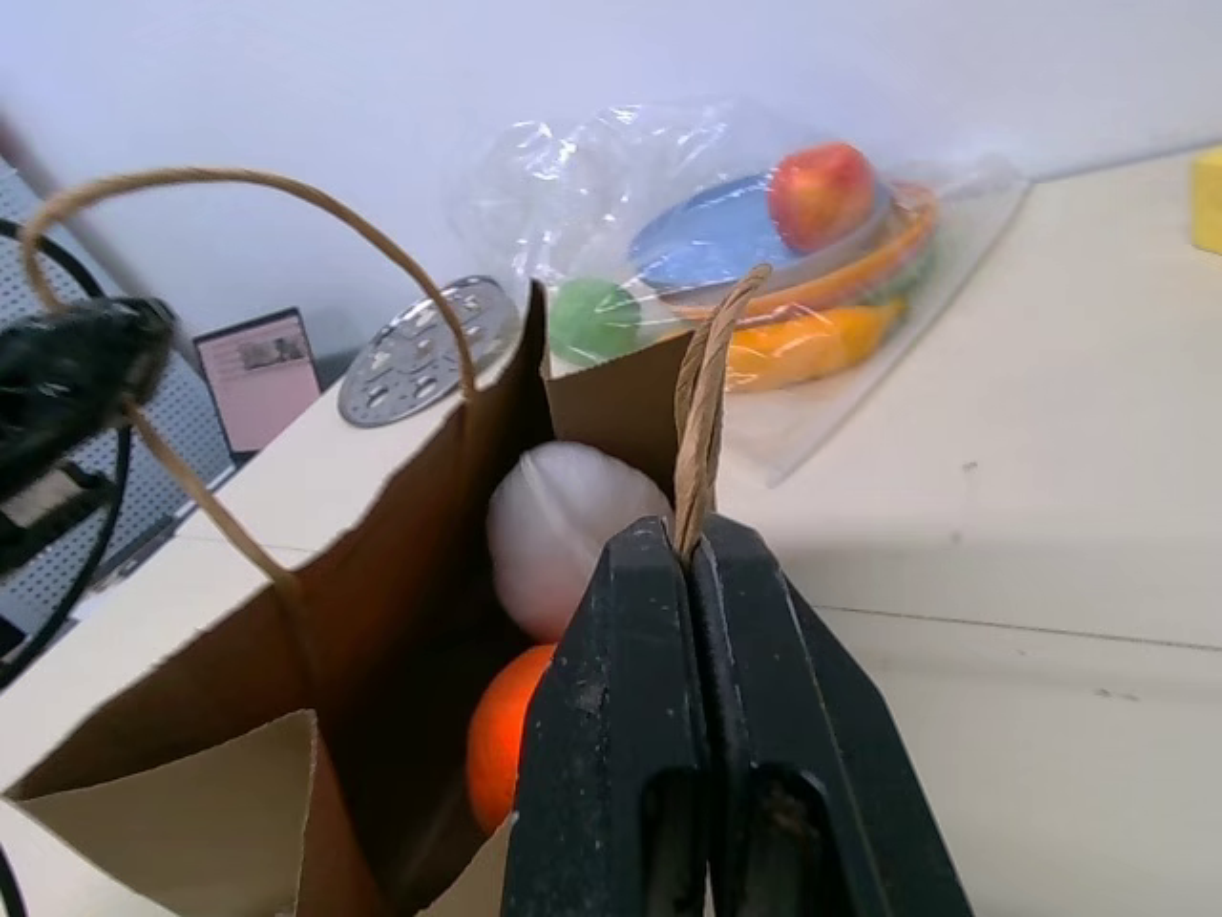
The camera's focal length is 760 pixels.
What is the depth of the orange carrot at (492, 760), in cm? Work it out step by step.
Real size: about 5.2 cm
Endpoints: (476, 821), (521, 655)
Size in the image = sqrt((521 - 476)^2 + (821 - 655)^2) = 172 px
Distance = focal length * real size / size in the image = 760 * 5.2 / 172 = 23.0 cm
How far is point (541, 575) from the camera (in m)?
0.25
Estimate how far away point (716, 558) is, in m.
0.08
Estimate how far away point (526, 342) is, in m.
0.27
